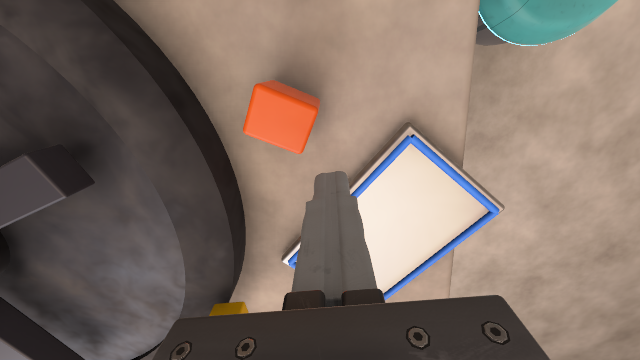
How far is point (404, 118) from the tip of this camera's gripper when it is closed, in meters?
0.118

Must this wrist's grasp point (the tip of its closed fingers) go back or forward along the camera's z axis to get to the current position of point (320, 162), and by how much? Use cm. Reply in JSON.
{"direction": "forward", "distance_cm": 9.0}

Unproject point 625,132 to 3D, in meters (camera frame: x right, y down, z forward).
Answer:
(1.280, -0.199, 1.015)

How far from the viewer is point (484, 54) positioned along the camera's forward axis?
91.1 cm

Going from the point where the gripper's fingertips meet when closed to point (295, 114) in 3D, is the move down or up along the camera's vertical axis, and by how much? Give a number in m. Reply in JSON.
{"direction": "up", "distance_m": 0.050}

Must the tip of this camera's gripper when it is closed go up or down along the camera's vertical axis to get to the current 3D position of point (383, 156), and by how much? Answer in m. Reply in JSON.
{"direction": "up", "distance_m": 0.025}

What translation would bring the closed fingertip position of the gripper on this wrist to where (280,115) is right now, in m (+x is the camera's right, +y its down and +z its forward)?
(-0.037, -0.050, 0.011)

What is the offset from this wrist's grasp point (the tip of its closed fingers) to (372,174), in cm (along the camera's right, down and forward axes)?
(4.5, -0.8, 7.6)

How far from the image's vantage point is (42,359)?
0.853ft

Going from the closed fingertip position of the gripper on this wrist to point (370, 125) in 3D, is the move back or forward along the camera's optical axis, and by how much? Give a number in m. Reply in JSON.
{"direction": "forward", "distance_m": 0.072}

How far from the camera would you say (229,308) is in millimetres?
257

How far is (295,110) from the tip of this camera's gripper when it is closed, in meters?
0.060

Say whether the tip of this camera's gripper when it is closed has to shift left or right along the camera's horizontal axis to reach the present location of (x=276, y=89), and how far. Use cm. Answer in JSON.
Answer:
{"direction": "left", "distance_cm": 4.0}

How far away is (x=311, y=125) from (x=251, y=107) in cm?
4.6

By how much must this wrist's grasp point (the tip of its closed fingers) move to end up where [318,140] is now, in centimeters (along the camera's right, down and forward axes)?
(-1.0, -4.3, 8.0)

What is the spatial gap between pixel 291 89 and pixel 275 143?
55 mm

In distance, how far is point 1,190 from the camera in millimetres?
167

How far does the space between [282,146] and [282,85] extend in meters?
0.060

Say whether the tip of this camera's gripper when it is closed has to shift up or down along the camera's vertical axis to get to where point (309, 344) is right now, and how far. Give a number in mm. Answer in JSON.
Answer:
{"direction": "down", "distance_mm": 33}

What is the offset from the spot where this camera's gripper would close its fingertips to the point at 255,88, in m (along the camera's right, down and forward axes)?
(-0.054, -0.067, 0.004)
